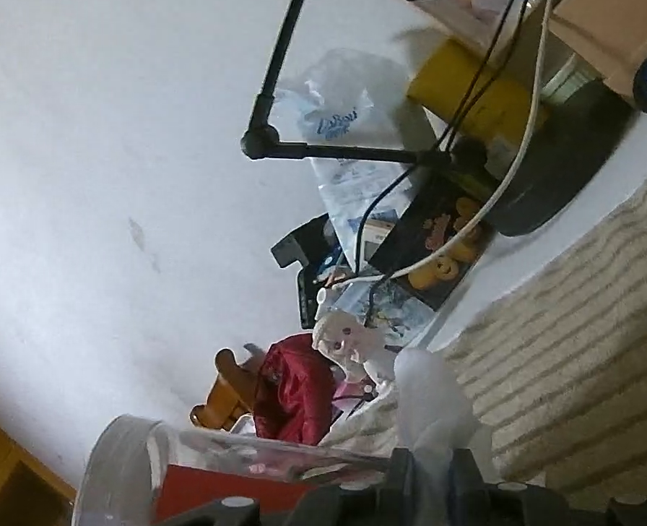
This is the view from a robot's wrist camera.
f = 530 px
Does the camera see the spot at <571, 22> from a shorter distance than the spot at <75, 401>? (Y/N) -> Y
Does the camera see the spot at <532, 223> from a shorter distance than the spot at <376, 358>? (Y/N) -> Y
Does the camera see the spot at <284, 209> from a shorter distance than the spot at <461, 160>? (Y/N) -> N
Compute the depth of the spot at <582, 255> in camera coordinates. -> Maybe 10.6 inches.
